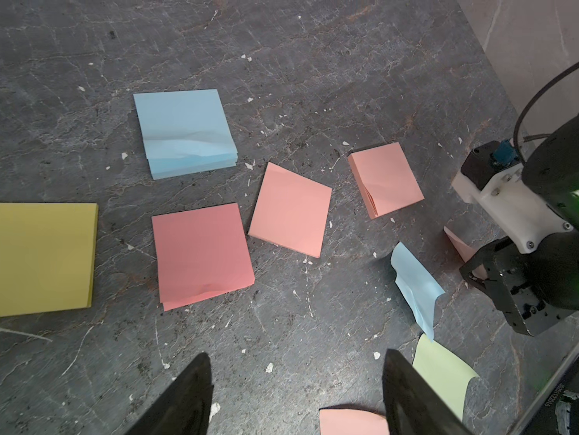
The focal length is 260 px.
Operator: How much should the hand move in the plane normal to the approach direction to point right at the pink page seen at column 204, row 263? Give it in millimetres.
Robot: 79mm left; 40mm down
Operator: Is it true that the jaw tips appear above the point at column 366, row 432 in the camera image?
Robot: yep
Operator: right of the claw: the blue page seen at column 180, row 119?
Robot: nope
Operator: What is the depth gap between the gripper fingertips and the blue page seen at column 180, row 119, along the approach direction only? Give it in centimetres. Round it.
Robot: roughly 19cm
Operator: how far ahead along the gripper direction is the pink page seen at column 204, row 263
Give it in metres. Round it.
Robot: roughly 0.12m
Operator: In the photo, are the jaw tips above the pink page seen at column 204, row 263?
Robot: nope
